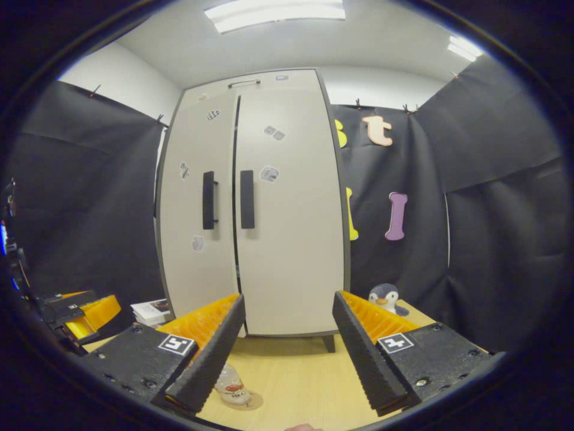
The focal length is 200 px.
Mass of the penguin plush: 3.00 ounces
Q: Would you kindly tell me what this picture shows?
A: The picture shows a robot gripper with orange and black fingers in front of a tall pale cabinet, with a penguin plush and colourful letters on a black curtain to the right.
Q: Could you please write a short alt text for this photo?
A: A wide-angle view from a gripper facing a pale two-door cabinet surrounded by black curtains.
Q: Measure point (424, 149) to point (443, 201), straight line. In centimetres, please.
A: 35.2cm
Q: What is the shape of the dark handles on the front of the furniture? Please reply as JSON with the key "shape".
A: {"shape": "rectangular"}
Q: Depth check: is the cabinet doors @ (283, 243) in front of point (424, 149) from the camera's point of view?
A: yes
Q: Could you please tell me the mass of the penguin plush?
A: 3.00 ounces
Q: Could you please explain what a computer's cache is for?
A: A cache keeps frequently used data close at hand so that it can be accessed more quickly.
